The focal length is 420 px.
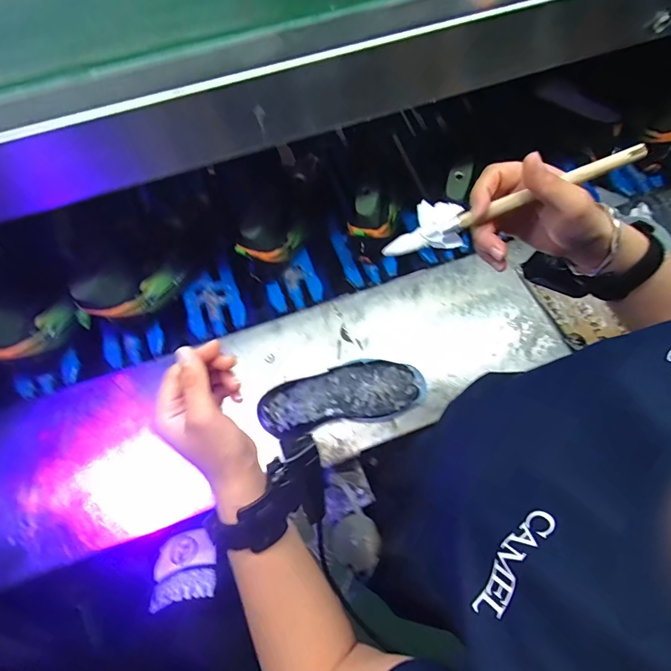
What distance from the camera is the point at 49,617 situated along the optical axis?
2.535 ft

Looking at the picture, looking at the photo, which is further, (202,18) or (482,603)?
(202,18)

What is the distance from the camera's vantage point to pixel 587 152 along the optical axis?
810 mm

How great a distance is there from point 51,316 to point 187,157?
40.4cm

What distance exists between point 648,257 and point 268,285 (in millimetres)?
535

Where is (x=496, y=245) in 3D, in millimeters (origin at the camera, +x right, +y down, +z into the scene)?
(126, -70, 324)

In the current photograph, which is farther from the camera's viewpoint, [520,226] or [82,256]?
[82,256]

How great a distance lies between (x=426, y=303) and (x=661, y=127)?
2.004 feet

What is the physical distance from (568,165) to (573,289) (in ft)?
1.823

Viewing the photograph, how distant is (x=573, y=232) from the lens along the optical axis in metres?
0.315

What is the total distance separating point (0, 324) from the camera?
1.899 ft

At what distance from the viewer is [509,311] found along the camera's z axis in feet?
2.283

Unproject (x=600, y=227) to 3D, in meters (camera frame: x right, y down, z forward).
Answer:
(0.203, -0.082, 0.318)

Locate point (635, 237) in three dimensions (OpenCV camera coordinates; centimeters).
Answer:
(24.8, -8.1, 34.4)

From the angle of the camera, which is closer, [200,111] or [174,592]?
[200,111]

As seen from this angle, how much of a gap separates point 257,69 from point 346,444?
0.467 meters

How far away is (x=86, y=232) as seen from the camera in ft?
1.916

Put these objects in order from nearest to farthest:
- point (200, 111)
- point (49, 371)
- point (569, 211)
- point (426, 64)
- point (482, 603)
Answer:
point (482, 603) < point (569, 211) < point (200, 111) < point (426, 64) < point (49, 371)

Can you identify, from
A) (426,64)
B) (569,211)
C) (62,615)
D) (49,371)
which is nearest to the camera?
(569,211)

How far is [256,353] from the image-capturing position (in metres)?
0.654

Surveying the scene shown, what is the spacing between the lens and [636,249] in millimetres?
341

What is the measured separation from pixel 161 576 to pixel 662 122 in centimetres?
122.8

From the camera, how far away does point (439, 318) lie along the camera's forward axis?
2.281ft
